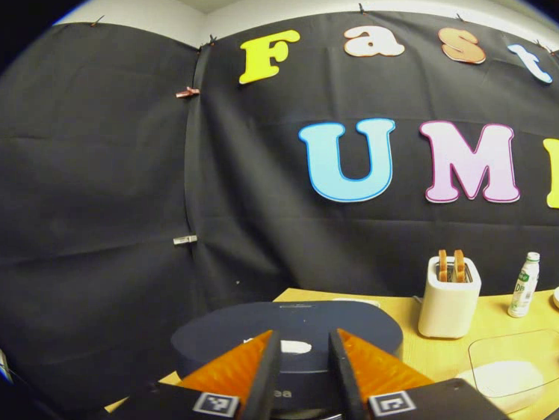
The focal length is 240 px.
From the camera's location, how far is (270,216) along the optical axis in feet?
2.845

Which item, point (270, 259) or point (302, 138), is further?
point (270, 259)

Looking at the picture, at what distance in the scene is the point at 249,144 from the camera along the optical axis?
2.975 feet

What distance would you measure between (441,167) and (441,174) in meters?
0.028

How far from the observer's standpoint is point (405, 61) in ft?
2.081

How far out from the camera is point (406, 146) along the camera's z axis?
2.230 feet

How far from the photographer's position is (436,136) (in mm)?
632

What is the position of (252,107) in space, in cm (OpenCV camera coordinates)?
(-11.6, -47.5, 89.2)

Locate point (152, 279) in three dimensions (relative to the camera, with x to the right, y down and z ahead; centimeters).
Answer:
(-48.9, 28.3, 77.6)

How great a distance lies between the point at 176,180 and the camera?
932mm

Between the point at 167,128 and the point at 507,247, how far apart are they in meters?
1.395

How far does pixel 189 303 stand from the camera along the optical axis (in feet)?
2.973

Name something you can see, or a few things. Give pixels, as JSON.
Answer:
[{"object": "dark rice cooker", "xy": [289, 344]}]

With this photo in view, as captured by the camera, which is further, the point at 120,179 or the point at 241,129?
the point at 241,129

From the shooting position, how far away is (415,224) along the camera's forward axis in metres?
0.689

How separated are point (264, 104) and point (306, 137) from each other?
9.90 inches

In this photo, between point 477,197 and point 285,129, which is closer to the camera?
point 477,197

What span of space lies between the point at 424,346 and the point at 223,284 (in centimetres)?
83.7
